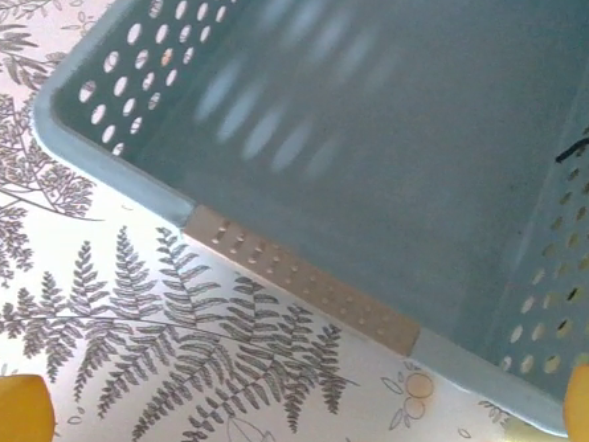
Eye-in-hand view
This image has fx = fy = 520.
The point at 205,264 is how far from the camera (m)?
0.241 metres
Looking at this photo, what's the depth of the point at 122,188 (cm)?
16.2 centimetres
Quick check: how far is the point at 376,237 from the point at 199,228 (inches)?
4.6 inches
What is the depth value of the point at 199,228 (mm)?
160 millimetres
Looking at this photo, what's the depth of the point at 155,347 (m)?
0.227 metres
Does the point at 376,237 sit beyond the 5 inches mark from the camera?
Yes
